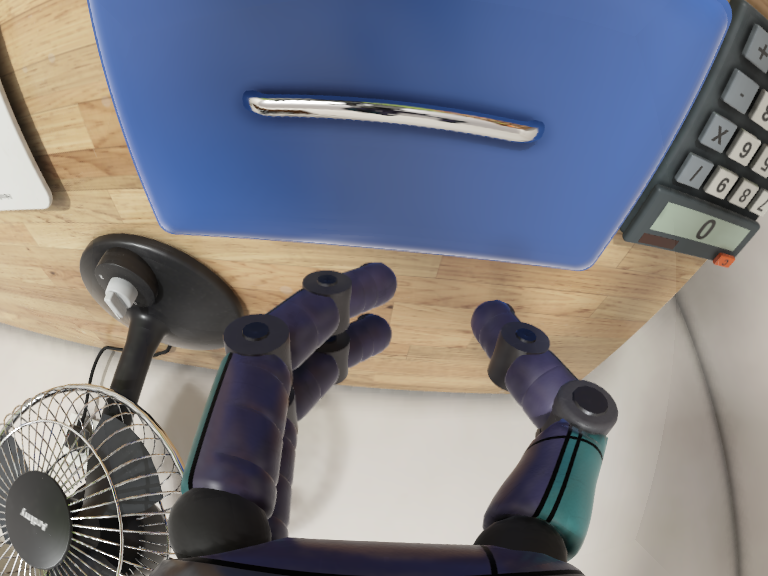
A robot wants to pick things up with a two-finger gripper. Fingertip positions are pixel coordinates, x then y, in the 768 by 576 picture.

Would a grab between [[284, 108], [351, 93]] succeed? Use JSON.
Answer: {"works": false, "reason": "too_narrow"}

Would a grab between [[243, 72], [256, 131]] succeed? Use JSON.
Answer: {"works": false, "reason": "off_balance"}

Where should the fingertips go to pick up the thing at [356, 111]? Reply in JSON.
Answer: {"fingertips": [[390, 143], [400, 67]]}

